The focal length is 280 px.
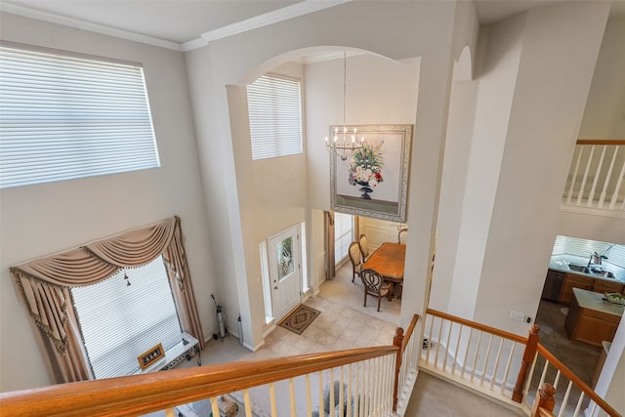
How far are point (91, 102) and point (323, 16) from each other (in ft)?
9.13

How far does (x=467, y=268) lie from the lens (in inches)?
161

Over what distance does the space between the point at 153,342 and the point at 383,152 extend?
478cm

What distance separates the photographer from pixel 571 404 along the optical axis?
3855mm

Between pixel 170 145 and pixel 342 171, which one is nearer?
pixel 170 145

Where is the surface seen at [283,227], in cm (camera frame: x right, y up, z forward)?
(-57, -37, 544)

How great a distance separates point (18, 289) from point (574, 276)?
28.6ft

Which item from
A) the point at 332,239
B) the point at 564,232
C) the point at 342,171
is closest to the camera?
the point at 564,232

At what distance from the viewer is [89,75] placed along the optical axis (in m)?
3.13

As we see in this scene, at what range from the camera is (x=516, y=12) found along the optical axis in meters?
3.09

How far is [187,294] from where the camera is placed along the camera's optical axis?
4461 millimetres

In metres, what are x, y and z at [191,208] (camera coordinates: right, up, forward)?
(-1.93, 0.00, 4.40)

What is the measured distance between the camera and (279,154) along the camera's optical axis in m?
5.13

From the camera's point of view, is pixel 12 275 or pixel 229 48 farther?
pixel 229 48

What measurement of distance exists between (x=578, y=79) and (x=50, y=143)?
225 inches

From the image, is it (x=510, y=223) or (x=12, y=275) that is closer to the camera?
(x=12, y=275)

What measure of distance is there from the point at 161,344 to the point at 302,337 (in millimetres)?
2384

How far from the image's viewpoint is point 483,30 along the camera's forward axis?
3.50 meters

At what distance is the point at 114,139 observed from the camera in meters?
3.40

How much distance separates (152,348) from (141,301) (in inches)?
27.4

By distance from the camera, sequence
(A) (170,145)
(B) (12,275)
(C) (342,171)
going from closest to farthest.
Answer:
(B) (12,275) < (A) (170,145) < (C) (342,171)

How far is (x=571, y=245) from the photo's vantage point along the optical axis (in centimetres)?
603

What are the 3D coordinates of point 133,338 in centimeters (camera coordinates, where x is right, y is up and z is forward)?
(-256, -186, 394)
